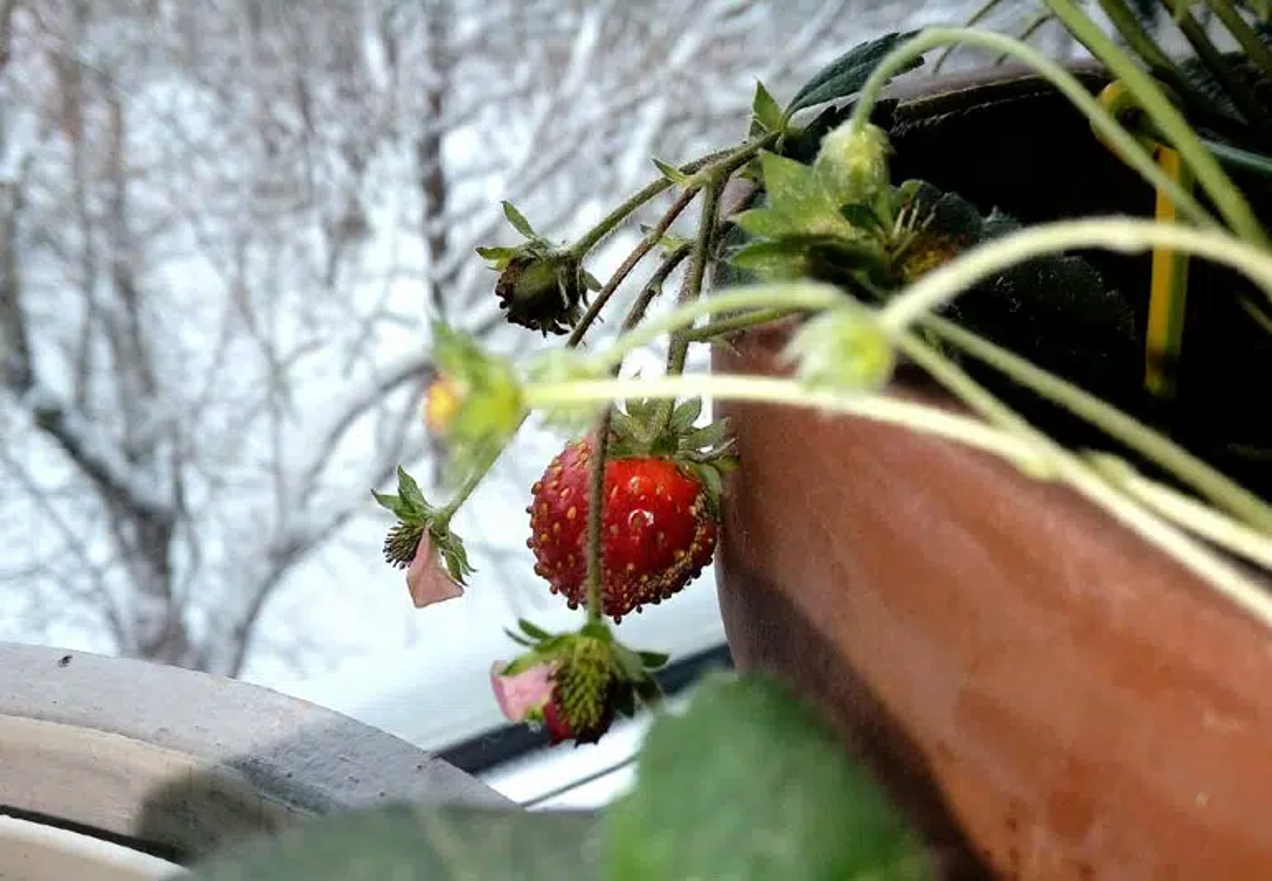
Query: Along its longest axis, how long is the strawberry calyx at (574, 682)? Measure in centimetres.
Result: 1.7 centimetres, roughly.
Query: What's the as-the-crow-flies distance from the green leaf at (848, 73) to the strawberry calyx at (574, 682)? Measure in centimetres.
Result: Looks like 8.4 centimetres.
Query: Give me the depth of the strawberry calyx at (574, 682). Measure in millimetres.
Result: About 181 millimetres.
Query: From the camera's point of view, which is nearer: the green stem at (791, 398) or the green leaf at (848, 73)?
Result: the green stem
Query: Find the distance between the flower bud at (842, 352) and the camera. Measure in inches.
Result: Looks like 4.8 inches.
